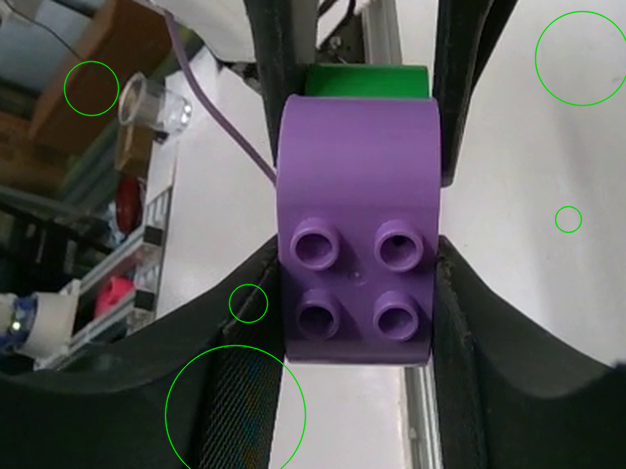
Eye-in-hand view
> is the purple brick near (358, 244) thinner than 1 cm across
no
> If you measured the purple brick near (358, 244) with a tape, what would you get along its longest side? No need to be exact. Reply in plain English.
Looks like 6 cm.
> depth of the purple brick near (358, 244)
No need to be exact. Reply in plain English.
The depth is 12 cm.
